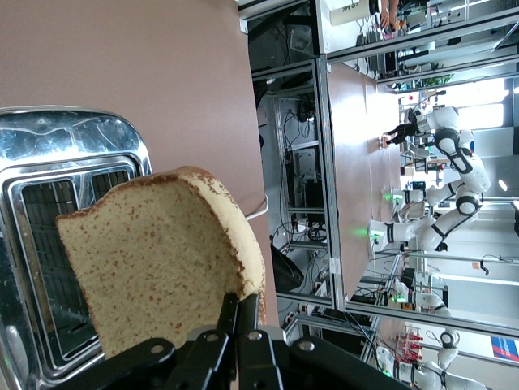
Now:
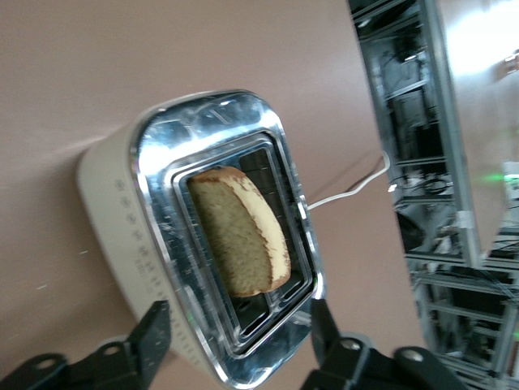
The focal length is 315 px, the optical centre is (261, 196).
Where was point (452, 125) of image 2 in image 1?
[330, 182]
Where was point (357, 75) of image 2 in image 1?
[250, 123]
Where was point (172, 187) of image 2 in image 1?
[3, 192]
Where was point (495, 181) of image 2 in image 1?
[361, 235]
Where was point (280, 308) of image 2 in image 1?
hidden
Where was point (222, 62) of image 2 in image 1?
[113, 83]
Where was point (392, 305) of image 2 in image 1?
hidden
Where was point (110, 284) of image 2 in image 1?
out of view
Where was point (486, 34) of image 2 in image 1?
[363, 114]
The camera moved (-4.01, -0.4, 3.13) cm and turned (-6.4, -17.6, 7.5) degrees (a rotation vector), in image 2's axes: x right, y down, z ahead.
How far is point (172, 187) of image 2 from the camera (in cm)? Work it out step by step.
In image 1: (3, 192)
Lens distortion: small
Corrected for the turn = (3, 192) rotated by (6.4, 17.6, -7.5) degrees = (134, 183)
Shift in x = 134 - 172 = -38 px
Pixels from centre = 134 - 261 = -127 px
Depth = (focal length × move right - pixels from centre × move ahead) / shift = (315 × (-4.01) - (-127) × 3.13) / (-38) = (-1263.15 - (-397.51)) / (-38) = -865.64 / (-38) = 22.8 cm
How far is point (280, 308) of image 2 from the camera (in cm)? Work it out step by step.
In image 1: hidden, so can't triangulate
Depth ≈ 28.7 cm
